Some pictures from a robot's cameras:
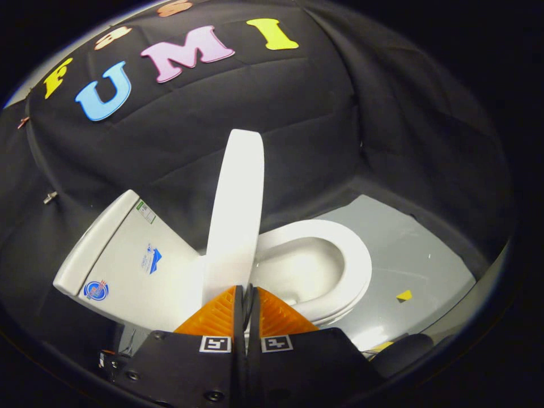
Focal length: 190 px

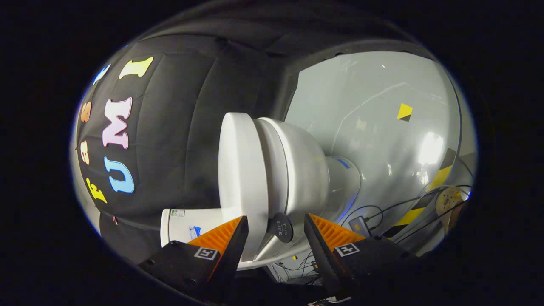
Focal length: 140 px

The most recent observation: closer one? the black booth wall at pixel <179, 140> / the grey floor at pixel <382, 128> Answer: The grey floor.
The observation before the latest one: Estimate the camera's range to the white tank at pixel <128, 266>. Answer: 249 millimeters.
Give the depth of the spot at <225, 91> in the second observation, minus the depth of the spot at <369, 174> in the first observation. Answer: -343 millimeters.
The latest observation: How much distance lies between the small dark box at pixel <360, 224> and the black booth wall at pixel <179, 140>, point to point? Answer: 925 millimeters.
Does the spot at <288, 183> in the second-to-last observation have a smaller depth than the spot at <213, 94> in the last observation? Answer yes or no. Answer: No.
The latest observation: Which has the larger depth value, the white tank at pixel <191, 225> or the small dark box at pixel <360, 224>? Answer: The white tank.
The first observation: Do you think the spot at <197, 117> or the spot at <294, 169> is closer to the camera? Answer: The spot at <197, 117>.
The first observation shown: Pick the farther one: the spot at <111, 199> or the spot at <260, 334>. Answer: The spot at <111, 199>.
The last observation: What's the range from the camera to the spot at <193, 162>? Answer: 743 millimeters.
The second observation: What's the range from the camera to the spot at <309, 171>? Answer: 170 millimeters.
